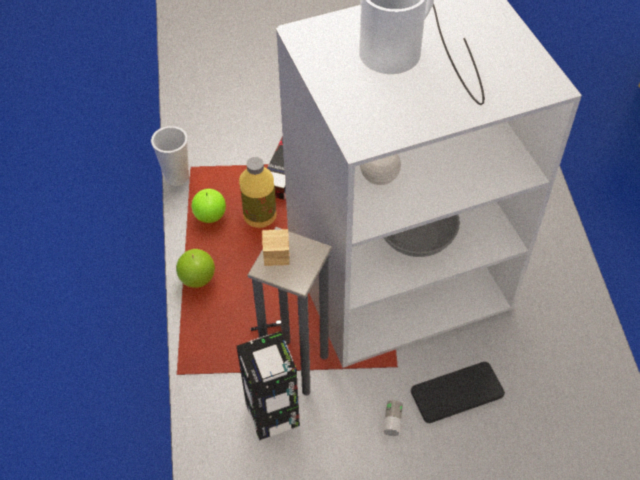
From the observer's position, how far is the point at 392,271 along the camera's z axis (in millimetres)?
1378

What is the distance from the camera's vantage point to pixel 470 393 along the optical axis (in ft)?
4.723

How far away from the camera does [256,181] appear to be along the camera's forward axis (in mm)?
1562

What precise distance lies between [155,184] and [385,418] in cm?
137.3

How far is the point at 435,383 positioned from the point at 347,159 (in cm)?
52.4

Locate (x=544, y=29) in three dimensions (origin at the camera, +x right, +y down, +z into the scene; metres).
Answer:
(0.741, -0.695, 2.958)

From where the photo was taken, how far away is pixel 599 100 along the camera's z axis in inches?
108.69

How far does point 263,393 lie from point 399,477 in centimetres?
26.0

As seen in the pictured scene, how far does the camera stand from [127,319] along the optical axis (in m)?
2.301

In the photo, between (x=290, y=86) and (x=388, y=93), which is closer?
(x=388, y=93)

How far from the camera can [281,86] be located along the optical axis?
1.290 meters

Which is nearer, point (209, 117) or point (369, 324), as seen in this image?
point (369, 324)

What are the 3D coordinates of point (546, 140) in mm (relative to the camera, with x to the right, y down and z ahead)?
(313, -138, 1239)

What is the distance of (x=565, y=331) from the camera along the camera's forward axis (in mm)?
1516

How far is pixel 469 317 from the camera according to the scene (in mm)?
1522

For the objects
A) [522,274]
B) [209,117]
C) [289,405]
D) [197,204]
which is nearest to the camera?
[289,405]

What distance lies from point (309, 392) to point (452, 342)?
0.258 metres
